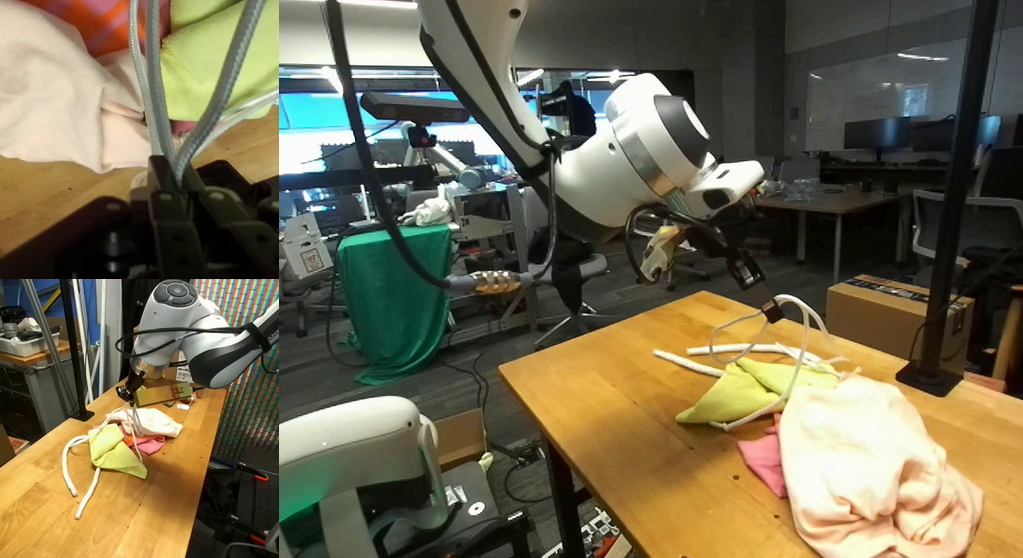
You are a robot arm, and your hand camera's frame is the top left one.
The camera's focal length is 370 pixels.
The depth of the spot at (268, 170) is 509 millimetres.
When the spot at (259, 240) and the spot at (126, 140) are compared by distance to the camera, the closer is the spot at (259, 240).
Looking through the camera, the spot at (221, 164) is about 483 millimetres away.
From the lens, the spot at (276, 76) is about 334 millimetres away.
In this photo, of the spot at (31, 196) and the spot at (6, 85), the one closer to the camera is the spot at (6, 85).
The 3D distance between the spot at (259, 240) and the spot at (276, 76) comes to 262 millimetres.
